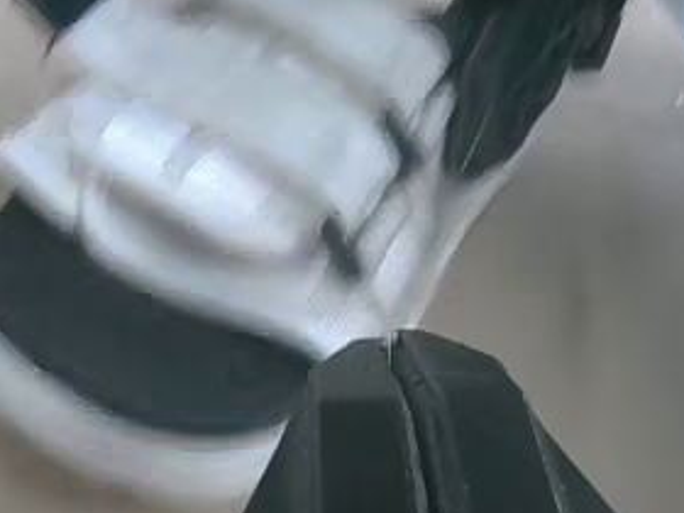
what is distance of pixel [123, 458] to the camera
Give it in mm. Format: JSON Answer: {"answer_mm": 186}
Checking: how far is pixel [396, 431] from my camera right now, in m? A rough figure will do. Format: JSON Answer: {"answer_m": 0.07}
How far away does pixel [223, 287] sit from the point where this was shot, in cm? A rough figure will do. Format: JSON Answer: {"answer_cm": 20}
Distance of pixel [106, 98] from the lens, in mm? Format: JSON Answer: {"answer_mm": 212}
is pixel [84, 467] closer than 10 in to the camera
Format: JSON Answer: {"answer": true}
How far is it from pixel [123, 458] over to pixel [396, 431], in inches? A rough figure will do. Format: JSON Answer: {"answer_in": 5}
